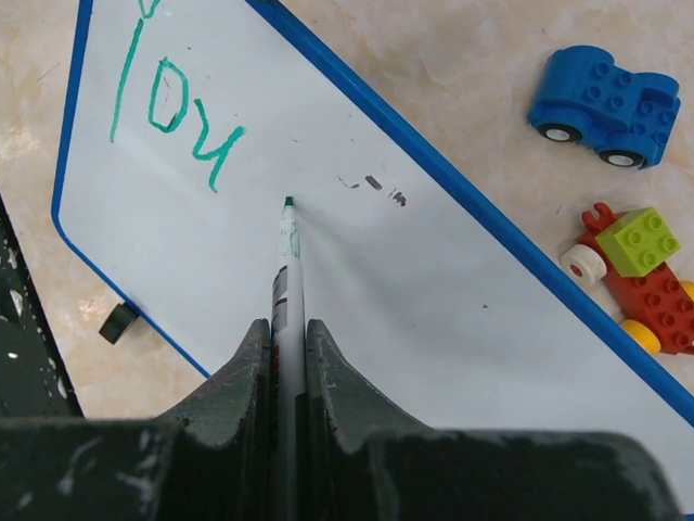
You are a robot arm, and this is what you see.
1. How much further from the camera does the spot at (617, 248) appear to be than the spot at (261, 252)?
It's 10.4 centimetres deeper.
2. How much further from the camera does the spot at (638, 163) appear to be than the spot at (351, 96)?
It's 19.6 centimetres deeper.
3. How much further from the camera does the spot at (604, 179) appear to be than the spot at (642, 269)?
It's 4.9 centimetres deeper.
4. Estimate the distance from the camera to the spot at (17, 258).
Somewhere near 29.8 centimetres.
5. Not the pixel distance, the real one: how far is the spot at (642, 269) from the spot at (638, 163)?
roughly 8.4 centimetres
